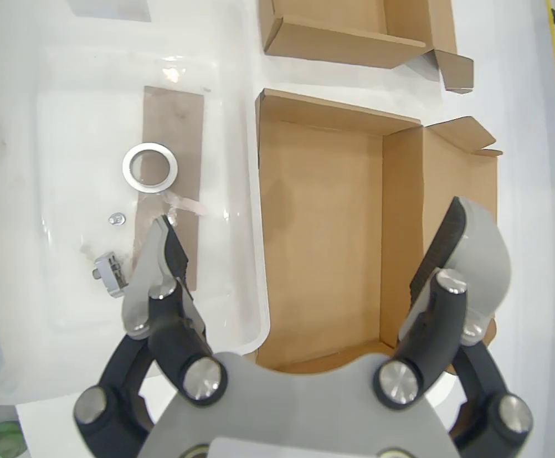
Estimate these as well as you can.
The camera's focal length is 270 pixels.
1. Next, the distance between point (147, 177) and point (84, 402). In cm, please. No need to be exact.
24
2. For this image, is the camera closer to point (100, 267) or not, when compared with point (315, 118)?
Yep
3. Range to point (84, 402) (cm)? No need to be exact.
7
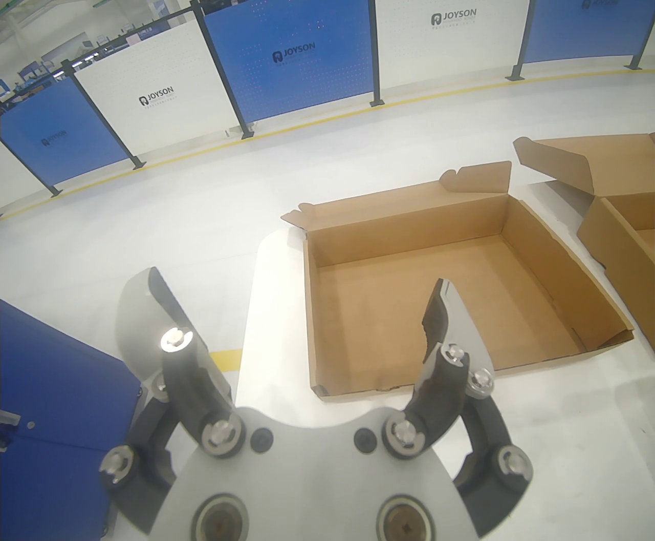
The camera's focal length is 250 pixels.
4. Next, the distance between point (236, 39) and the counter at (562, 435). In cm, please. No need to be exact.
326
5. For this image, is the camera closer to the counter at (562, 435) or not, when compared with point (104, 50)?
Yep
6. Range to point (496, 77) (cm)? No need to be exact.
253
